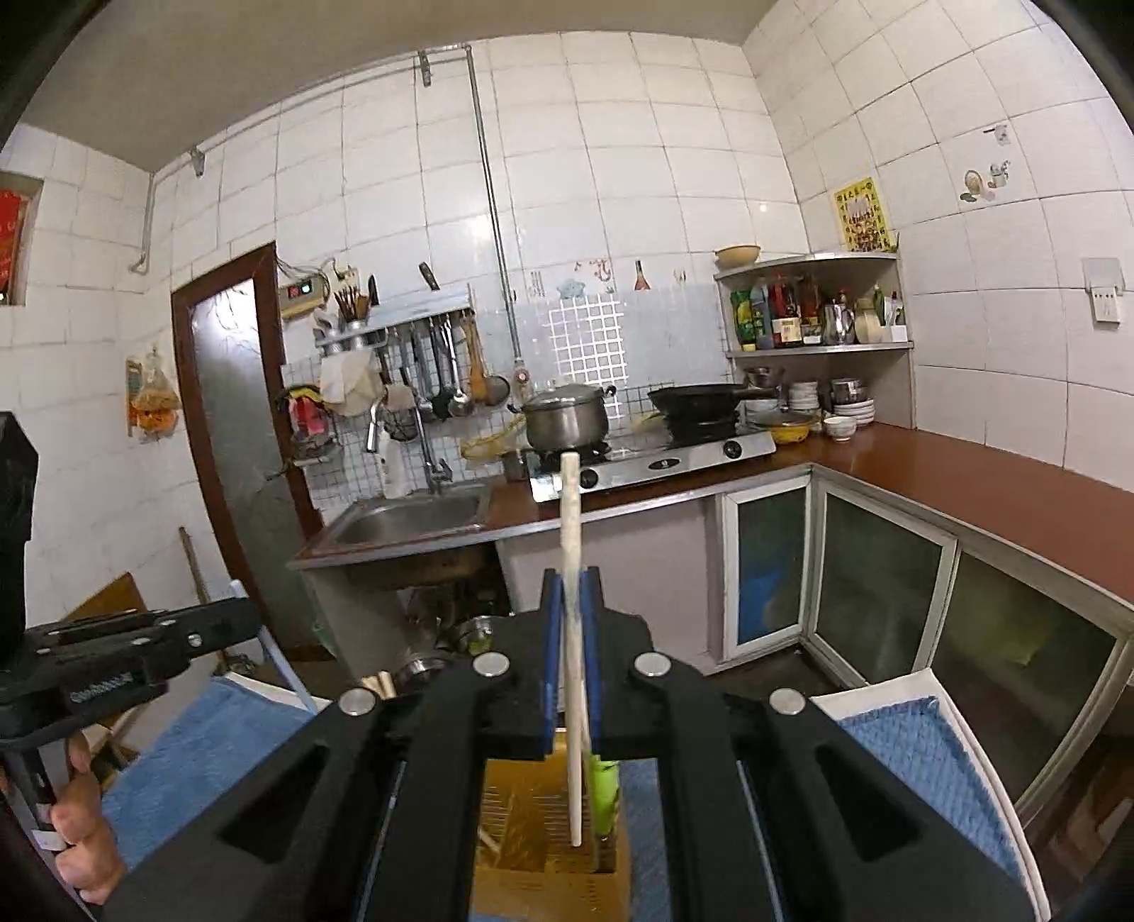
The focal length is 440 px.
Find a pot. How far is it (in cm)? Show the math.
Position in the image: (565, 418)
Endpoints: (525, 425), (604, 410)
Size in pixels = √((604 − 525)² + (425 − 410)²) = 80 px
True size ≈ 22.9 cm
Distance = focal length × true size ÷ size in pixels = 440 × 22.9 ÷ 80 = 126.0 cm
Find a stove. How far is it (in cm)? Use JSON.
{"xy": [628, 459], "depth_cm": 115.0}
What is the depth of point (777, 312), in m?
1.38
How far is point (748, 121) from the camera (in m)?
1.41
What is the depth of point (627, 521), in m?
1.15
